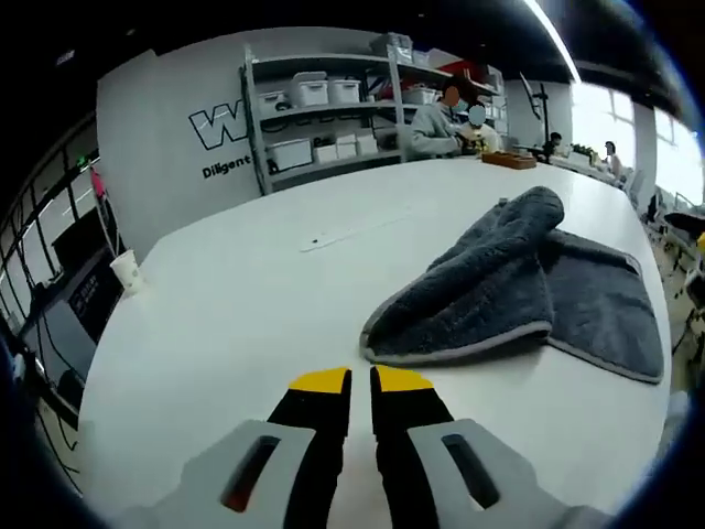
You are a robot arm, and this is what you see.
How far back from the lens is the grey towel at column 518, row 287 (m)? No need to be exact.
0.19 metres.

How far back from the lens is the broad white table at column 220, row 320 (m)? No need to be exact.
0.26 metres.

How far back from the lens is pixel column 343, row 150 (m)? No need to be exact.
2.30 metres.

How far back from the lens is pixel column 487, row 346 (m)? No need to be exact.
0.16 metres.

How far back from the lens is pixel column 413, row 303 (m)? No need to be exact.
0.20 metres.

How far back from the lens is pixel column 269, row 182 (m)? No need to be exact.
1.77 metres.

